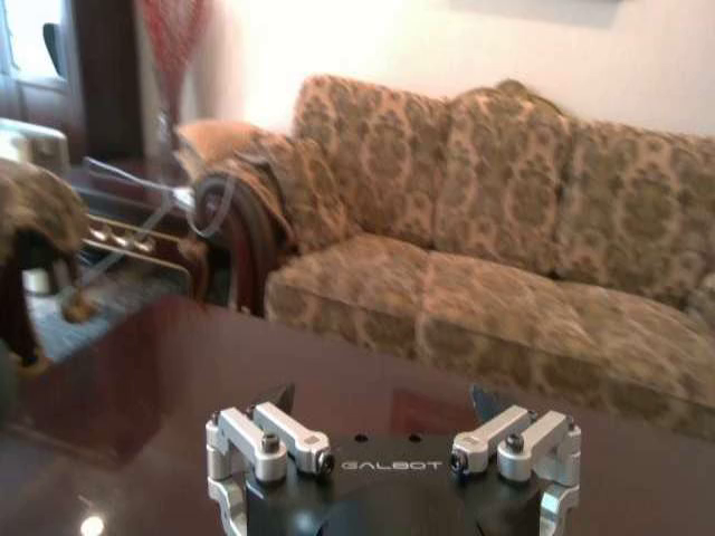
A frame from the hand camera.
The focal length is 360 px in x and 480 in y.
the spot at column 508, row 76 depth (from camera) (feet): 5.9
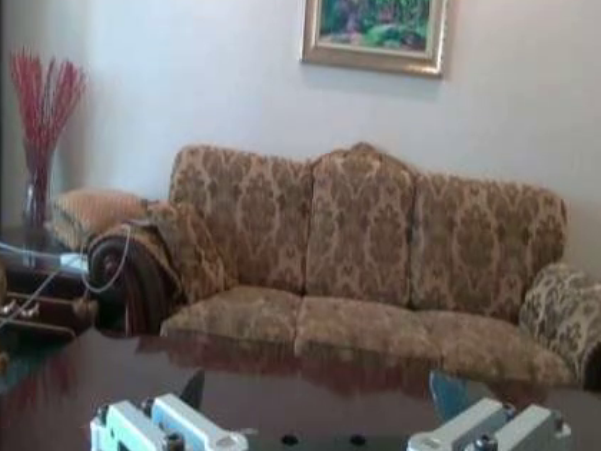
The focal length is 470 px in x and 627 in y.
the spot at column 444, row 268 depth (from camera) (feet): 7.7
